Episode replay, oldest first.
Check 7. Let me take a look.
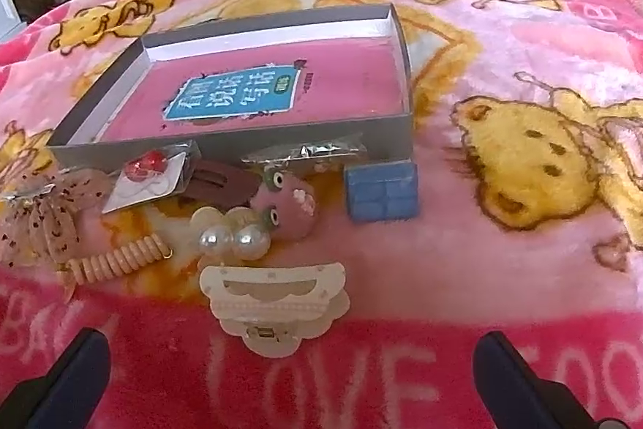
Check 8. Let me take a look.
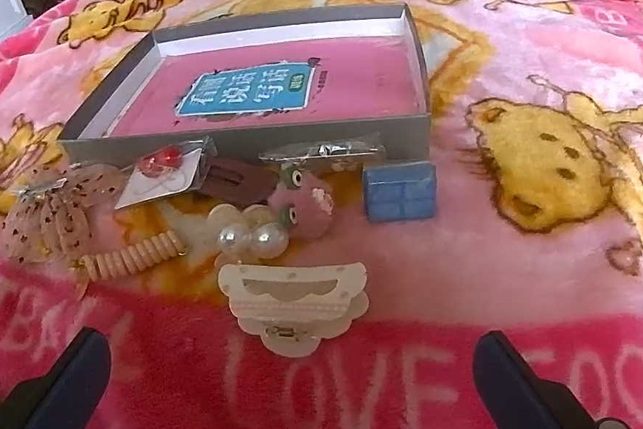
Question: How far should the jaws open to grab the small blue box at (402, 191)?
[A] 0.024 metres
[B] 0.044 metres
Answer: [B] 0.044 metres

